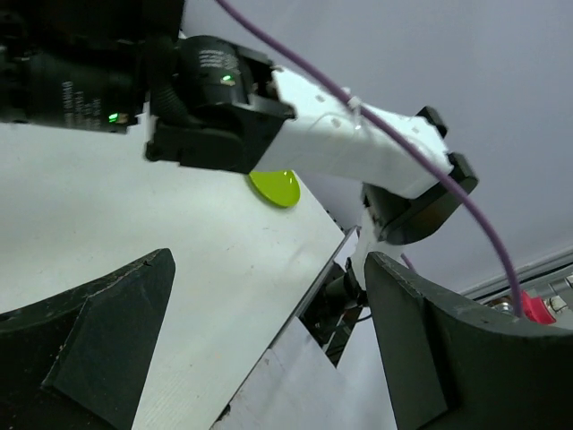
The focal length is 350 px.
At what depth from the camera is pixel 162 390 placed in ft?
1.341

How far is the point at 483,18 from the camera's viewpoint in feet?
2.123

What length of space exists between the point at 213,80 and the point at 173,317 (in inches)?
13.88

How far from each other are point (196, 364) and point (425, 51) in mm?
713

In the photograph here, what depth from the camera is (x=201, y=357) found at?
46.2 cm

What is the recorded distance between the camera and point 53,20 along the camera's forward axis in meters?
0.152

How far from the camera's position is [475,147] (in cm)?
73.6

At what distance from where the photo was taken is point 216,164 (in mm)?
222

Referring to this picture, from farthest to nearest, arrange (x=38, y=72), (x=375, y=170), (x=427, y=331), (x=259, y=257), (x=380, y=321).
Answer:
(x=259, y=257) > (x=375, y=170) > (x=38, y=72) > (x=380, y=321) > (x=427, y=331)

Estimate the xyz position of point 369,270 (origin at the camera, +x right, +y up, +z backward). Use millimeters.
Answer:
(36, -21, -142)

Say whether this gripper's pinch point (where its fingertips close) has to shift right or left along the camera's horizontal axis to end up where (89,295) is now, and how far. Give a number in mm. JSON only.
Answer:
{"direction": "left", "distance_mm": 45}

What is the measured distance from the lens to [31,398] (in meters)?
0.068

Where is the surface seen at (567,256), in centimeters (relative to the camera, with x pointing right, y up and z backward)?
(60.2, -8.0, -72.7)

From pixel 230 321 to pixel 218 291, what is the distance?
0.048m

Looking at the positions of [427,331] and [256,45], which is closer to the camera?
[427,331]

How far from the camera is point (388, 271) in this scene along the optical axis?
117mm

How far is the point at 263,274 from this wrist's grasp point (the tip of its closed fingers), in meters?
0.477

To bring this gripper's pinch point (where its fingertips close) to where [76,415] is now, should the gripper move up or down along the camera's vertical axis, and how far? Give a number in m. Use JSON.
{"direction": "down", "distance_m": 0.030}

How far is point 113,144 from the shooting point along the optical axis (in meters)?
0.544

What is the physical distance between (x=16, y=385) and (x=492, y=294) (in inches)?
36.84

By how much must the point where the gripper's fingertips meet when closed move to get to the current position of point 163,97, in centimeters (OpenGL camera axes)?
(-5.7, 8.1, -3.7)

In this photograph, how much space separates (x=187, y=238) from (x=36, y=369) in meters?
0.488

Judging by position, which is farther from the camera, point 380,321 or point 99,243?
point 99,243

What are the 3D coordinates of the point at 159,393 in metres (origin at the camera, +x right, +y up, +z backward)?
(-0.139, -0.203, -0.405)

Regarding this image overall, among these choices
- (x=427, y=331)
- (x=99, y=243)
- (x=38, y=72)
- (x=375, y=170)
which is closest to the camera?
(x=427, y=331)

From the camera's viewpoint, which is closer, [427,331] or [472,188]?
[427,331]

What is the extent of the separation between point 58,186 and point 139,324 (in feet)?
1.372
